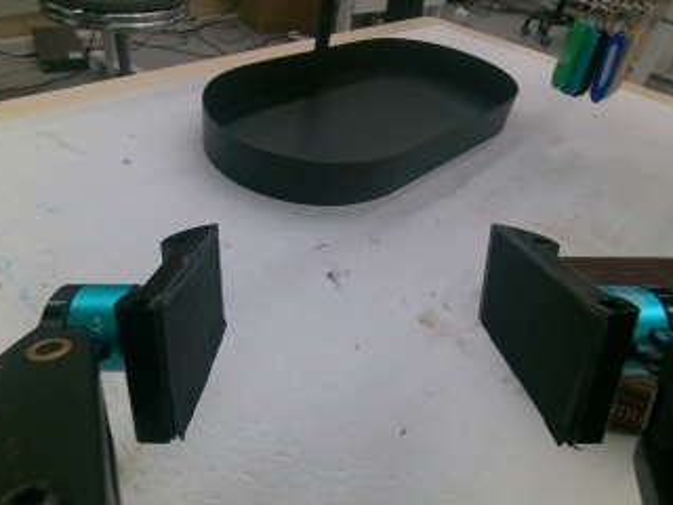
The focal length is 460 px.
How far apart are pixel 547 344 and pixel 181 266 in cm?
6.8

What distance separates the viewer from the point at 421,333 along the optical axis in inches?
8.46

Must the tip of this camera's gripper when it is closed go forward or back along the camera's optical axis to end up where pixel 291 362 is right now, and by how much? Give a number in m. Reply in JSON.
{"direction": "forward", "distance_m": 0.078}

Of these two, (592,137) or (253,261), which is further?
(592,137)

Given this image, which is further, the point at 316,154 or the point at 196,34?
the point at 196,34

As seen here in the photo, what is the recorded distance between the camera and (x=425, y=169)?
320 mm

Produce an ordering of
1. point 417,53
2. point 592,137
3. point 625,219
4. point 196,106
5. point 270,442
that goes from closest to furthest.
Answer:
point 270,442, point 625,219, point 196,106, point 592,137, point 417,53

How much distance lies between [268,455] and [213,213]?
14.3cm

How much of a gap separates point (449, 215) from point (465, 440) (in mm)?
150

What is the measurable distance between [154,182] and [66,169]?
5.5cm

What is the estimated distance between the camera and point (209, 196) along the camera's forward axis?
0.882 feet

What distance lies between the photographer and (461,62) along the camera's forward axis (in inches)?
17.77

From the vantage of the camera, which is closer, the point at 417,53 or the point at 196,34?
the point at 417,53

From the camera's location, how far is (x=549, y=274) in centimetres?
8.5

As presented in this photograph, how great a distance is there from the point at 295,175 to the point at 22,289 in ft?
0.49

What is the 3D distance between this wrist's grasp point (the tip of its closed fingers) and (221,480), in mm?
90

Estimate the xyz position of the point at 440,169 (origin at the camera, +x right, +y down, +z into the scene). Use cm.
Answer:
(7.5, -6.0, 33.4)

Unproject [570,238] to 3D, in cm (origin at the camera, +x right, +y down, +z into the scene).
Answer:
(14.6, -0.9, 29.1)

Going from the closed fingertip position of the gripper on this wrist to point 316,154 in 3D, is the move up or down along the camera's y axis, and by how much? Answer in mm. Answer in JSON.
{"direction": "up", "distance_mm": 77}

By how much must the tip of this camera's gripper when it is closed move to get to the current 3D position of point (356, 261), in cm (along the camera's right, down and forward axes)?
(0.7, -0.2, 13.2)

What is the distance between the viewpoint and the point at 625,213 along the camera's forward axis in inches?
12.76

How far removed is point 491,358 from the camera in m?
0.21

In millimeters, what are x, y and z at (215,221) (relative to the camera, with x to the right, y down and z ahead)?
(-68, -17, 253)

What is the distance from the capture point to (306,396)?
0.595 ft

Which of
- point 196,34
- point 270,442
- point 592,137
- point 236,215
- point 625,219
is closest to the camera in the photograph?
point 270,442

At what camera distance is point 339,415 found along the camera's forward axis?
17.7 cm

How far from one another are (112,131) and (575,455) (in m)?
0.33
